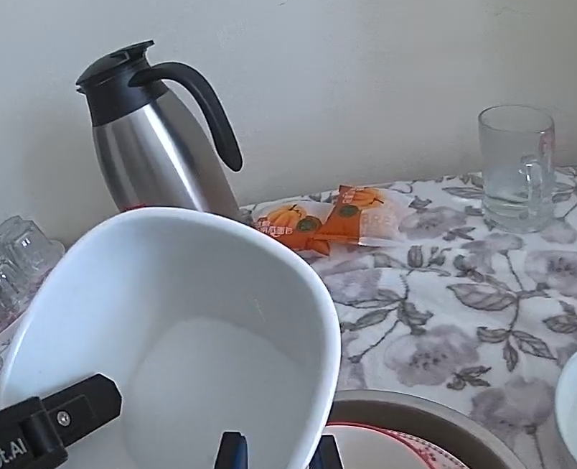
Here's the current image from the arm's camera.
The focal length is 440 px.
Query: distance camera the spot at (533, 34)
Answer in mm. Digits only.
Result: 452
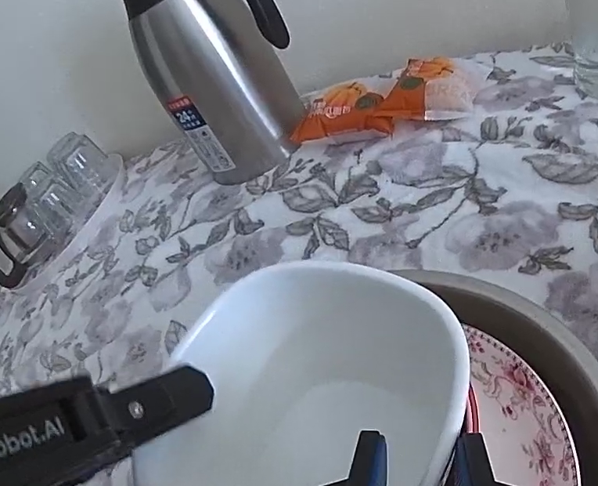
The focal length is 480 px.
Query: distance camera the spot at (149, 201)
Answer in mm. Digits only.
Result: 601
